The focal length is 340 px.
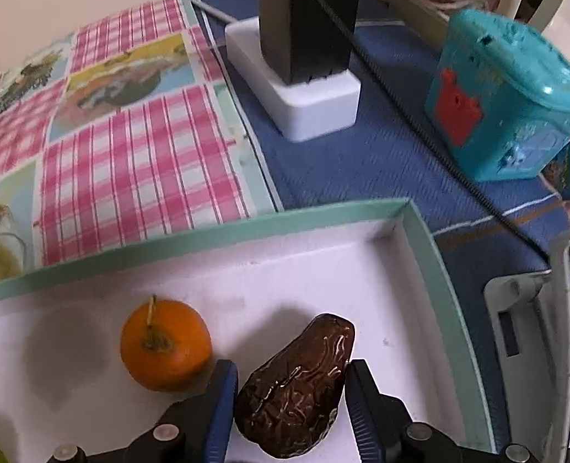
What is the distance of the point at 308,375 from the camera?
99mm

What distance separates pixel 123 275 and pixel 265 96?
12.7cm

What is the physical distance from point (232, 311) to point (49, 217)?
0.415ft

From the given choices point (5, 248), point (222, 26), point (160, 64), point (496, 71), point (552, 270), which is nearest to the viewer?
point (552, 270)

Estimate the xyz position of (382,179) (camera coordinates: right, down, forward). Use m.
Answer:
(0.051, -0.028, 0.173)

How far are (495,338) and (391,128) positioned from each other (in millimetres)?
132

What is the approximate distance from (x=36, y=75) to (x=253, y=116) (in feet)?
0.897

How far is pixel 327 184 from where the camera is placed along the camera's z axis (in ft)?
0.559

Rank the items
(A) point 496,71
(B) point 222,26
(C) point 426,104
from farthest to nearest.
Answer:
(B) point 222,26 > (C) point 426,104 > (A) point 496,71

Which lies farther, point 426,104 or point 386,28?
point 386,28

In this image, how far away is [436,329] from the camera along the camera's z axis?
0.120m

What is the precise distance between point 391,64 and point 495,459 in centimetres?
25.6

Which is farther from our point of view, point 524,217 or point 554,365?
point 524,217

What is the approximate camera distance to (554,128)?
12.7 centimetres

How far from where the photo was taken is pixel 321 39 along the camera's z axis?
0.148 m

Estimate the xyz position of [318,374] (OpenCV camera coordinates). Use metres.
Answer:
(0.011, 0.045, 0.100)

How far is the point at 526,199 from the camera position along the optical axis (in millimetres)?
170

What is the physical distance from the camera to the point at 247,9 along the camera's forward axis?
279mm

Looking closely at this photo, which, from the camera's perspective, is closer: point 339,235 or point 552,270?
point 552,270

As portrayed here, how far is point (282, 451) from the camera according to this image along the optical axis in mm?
92

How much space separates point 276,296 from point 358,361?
0.048m

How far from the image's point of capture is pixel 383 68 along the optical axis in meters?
0.227

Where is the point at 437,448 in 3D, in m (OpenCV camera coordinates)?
(0.036, 0.049, 0.061)
